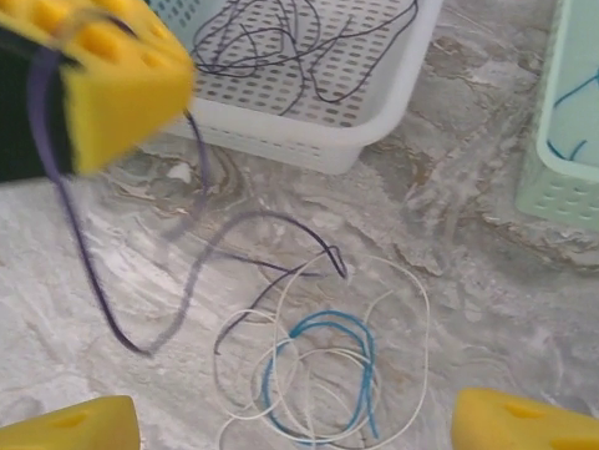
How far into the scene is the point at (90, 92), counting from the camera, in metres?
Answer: Roughly 0.113 m.
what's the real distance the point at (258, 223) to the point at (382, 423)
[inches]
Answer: Roughly 6.7 in.
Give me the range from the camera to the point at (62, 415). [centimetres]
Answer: Roughly 8.1 cm.
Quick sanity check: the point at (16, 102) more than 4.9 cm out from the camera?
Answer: Yes.
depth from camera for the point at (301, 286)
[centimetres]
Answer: Roughly 35.9 cm.
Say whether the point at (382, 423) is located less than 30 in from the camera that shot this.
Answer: Yes.
